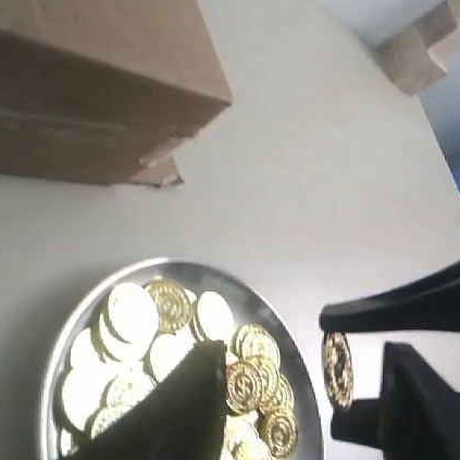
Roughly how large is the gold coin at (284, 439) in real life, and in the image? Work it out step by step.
Actual size ~ 3.2 cm
Opposite edges: (270, 412), (292, 455)
Apparent size = sqrt((292 - 270)**2 + (455 - 412)**2) = 48 px
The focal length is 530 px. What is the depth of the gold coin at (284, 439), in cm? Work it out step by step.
Distance = focal length * actual size / apparent size = 530 * 3.2 / 48 = 35.3 cm
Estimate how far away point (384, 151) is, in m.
0.767
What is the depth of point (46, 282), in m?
0.278
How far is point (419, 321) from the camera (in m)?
0.192
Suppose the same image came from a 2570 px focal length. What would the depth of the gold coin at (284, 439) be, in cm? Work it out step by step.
Distance = focal length * actual size / apparent size = 2570 * 3.2 / 48 = 171.3 cm
